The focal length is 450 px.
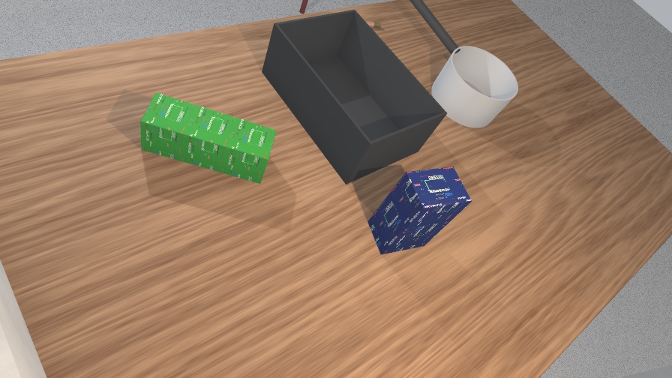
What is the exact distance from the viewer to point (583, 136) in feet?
3.824

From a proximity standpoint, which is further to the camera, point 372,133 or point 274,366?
point 372,133

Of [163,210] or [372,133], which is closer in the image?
[163,210]

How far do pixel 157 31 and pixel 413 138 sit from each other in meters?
1.642

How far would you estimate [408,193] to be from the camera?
67.1 centimetres

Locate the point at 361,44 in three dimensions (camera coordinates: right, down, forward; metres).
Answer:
(0.054, -0.303, 0.943)

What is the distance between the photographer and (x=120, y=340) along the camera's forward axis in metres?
0.567

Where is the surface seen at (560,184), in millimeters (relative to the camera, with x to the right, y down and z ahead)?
(514, -9, 1026)

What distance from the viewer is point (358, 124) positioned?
917mm

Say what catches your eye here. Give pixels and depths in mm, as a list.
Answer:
- pot [475, 74]: 1106 mm
- box [418, 209]: 654 mm

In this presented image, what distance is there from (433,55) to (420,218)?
2.050 ft

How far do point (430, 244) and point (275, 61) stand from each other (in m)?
0.452

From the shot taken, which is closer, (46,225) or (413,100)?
(46,225)

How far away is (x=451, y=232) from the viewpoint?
2.761ft

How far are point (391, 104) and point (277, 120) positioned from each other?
24.6 cm

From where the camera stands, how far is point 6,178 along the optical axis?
24.87 inches

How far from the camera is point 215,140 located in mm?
695

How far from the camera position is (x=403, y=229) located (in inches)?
27.34
